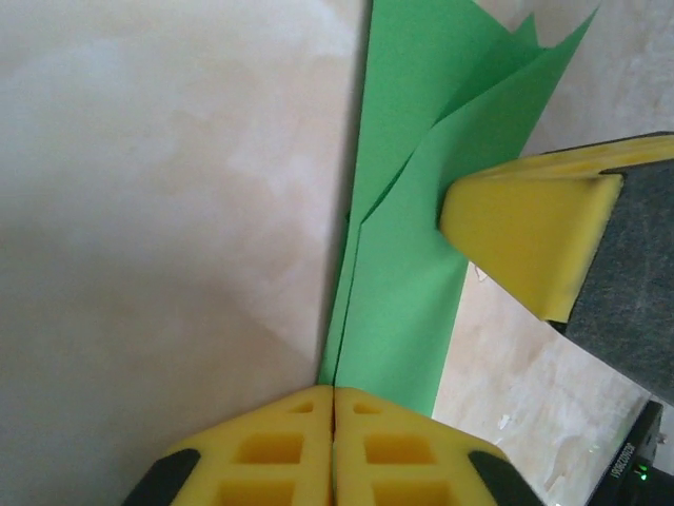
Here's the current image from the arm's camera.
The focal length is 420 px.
Q: To aim the TCP right at the paper at pixel (x=459, y=89), is that up or down in the image?
[A] down
[B] up
A: B
Q: So is the paper at pixel (x=459, y=89) left of the fingers, or right of them?
[A] right
[B] left
A: A
Q: How far away does the paper at pixel (x=459, y=89) sit from the point where this was shot?
[A] 33.4 cm
[B] 18.9 cm
[C] 10.7 cm
A: C
